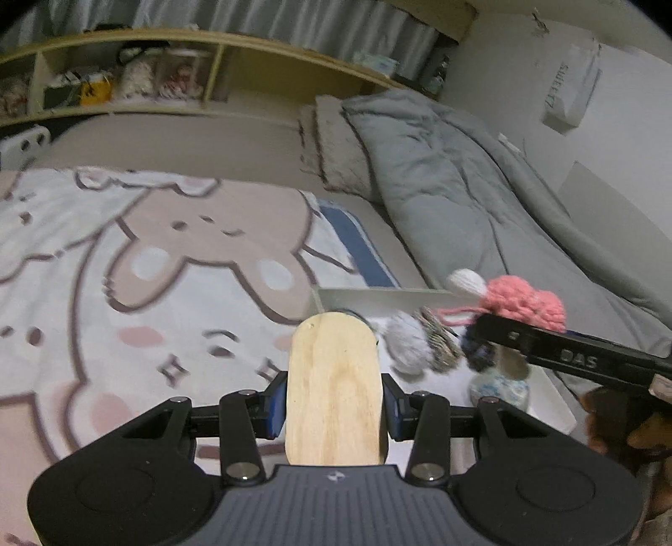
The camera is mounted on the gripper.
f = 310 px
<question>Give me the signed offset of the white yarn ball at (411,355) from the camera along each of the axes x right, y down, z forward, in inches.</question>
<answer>[3.3, 2.1, 13.4]</answer>
